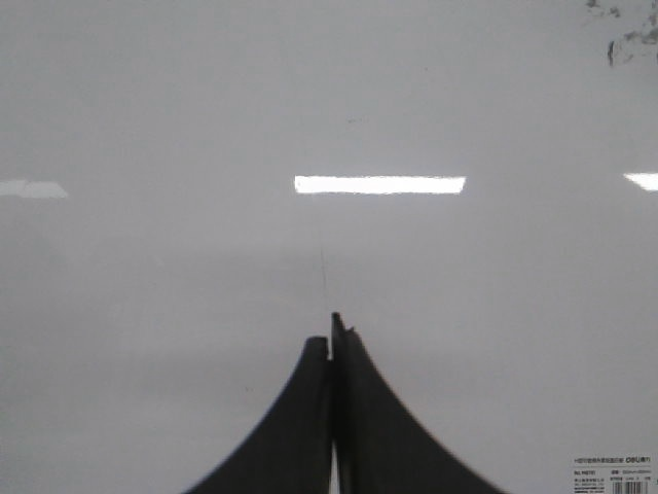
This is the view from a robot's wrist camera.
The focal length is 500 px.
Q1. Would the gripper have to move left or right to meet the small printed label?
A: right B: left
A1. A

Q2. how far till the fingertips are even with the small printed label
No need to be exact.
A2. 5 inches.

